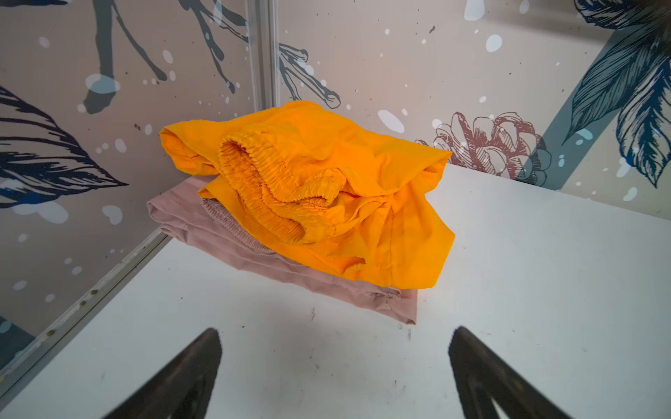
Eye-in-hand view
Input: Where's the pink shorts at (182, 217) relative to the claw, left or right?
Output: Left.
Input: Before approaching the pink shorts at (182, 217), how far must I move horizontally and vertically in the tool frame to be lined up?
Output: Left: 6.9 inches, down: 2.0 inches.
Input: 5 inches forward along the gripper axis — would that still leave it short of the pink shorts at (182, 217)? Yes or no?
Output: Yes.
